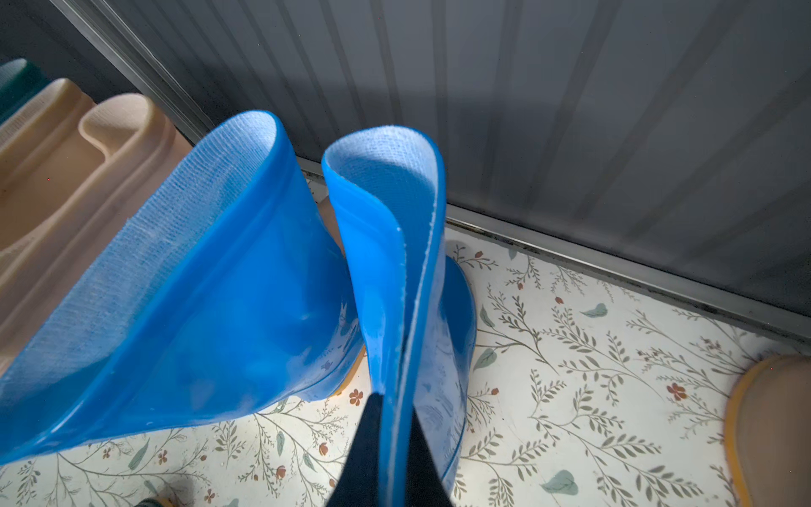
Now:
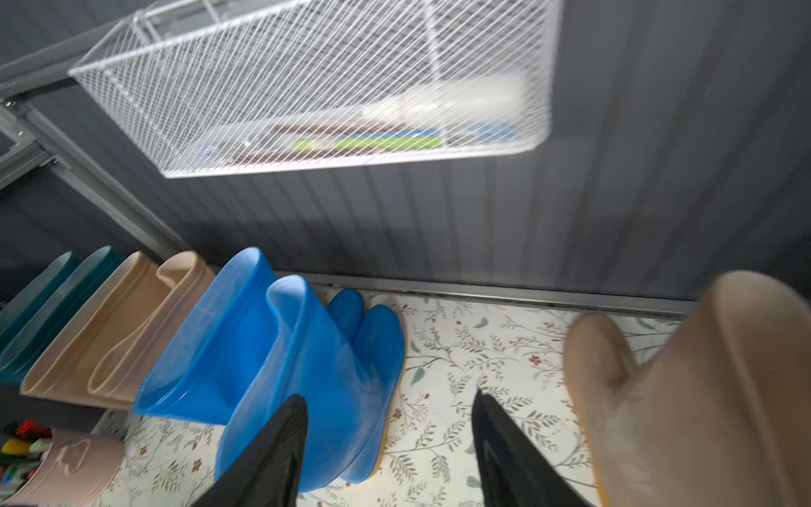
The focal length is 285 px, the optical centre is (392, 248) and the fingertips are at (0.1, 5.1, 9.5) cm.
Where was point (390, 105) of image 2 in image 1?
out of view
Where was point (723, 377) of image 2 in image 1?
out of view
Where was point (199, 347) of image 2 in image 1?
[141, 307]
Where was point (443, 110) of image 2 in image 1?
out of view
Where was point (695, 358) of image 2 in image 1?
out of view
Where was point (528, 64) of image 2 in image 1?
out of view
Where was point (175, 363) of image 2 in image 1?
[88, 337]
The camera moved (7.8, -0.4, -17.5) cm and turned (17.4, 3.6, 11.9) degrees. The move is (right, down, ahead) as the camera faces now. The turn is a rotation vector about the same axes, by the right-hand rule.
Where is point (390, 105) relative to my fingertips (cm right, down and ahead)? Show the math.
Match in image 1: out of view, so can't triangulate
Depth by eye ≈ 23.0 cm
Right of the camera ≈ -0.1 cm
Down from the camera ≈ -10.8 cm
From the fingertips = (right, down, depth) - fingertips = (-0.1, -10.8, 23.0) - (0.1, 5.1, 9.5) = (-0.2, -15.9, 13.5) cm
Would the fingertips close on that exact spot? no
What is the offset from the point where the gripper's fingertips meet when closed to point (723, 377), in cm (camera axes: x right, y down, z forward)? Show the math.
Match in image 1: out of view, so can't triangulate
Depth by eye ≈ 16.0 cm
Right of the camera ≈ 18.7 cm
Down from the camera ≈ 6.7 cm
From the fingertips = (right, down, depth) - fingertips = (18.7, 6.7, 16.0) - (0.1, 5.1, 9.5) = (18.6, 1.6, 6.5) cm
Would the fingertips close on that exact spot? no
